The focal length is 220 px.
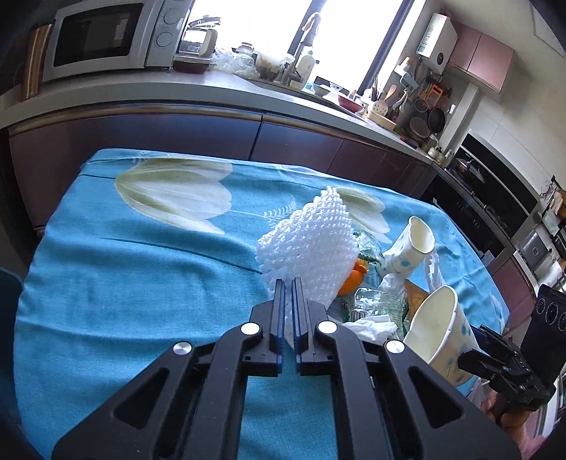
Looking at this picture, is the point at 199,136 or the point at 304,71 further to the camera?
the point at 304,71

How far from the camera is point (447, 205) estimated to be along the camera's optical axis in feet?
4.000

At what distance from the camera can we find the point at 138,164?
0.764 ft

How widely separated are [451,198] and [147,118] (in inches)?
65.78

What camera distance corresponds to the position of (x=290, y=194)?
305 mm

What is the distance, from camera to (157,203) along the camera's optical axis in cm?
20.6

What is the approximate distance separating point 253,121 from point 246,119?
21mm

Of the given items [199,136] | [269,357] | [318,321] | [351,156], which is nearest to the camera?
[269,357]

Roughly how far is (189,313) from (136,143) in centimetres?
44.2

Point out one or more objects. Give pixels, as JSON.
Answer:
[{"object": "white foam net", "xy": [309, 244]}]

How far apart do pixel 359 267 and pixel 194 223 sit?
169 mm

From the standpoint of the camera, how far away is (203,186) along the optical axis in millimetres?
254

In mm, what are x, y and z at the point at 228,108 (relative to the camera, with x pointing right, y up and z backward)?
(-130, 287, -451)

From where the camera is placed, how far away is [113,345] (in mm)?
99

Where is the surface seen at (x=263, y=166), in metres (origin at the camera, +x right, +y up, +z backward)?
(-0.029, 0.096, -0.321)

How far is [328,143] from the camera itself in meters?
0.685

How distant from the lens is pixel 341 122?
64.6 centimetres

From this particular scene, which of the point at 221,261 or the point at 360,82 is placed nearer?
the point at 221,261
